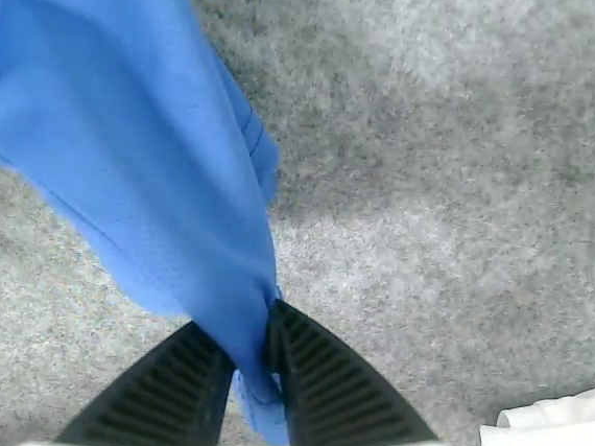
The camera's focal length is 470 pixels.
<question>Report the depth value at the spot at pixel (338, 217). Measure in cm. Round it.</question>
<answer>21</answer>
<question>Which of the spot at pixel (218, 55) and the spot at pixel (476, 282) is at the front, depth-wise?</question>
<answer>spot at pixel (218, 55)</answer>
<question>Can you tell how far the spot at pixel (37, 343) is from the camera, in cm? Round it.</question>
<answer>24</answer>
<question>what's the real distance the spot at pixel (37, 343) to the spot at pixel (419, 78)
Measure in cm. Round it.</question>
<answer>22</answer>
<question>Report the depth value at the spot at pixel (419, 78). Measure in cm. Round it.</question>
<answer>18</answer>
